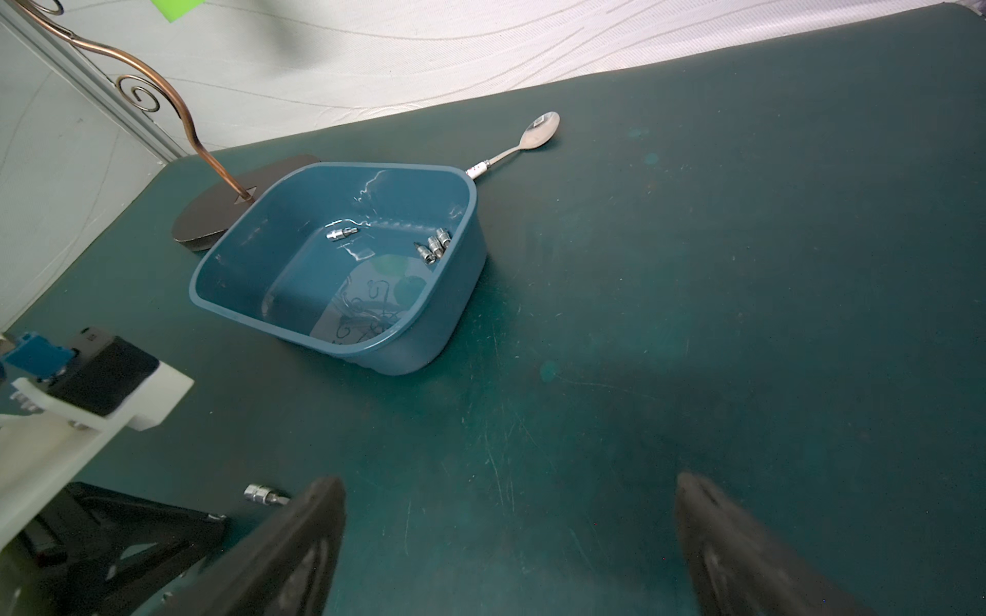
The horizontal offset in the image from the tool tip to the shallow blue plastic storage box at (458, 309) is 3.3 cm to the left.
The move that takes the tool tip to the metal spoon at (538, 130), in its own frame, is 4.2 cm to the right, 7.6 cm up and 36.9 cm forward.
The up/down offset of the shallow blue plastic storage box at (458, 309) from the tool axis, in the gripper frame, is 3.9 cm down.
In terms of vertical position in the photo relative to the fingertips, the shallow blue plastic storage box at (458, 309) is further up.
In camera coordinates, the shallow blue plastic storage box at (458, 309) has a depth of 27.6 cm.
